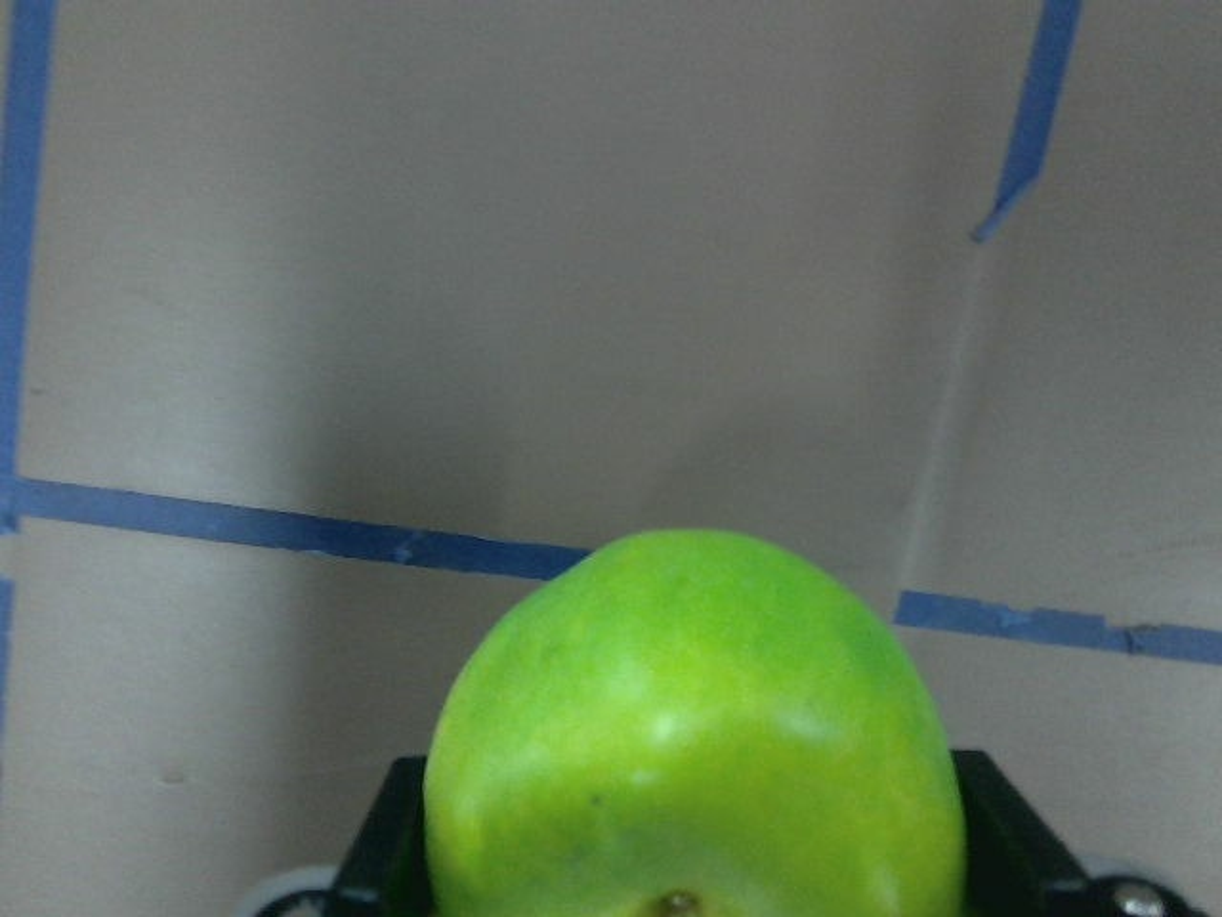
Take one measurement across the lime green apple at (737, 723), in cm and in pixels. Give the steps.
True size ≈ 7.7 cm
Edges: (438, 723), (940, 723)
Size in pixels = 940 - 438 = 502 px
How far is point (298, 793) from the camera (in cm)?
24.2
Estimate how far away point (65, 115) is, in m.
0.211
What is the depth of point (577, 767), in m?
0.117
